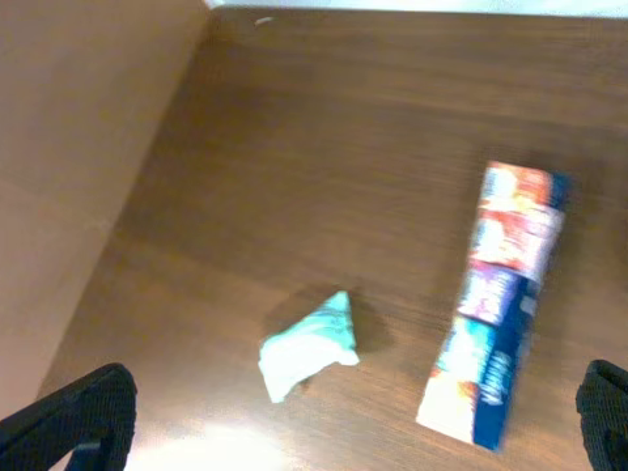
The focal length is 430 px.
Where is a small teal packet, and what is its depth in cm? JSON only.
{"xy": [315, 344], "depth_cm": 44.9}
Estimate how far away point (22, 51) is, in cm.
49.0
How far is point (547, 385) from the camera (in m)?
0.41
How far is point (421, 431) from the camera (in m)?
0.43
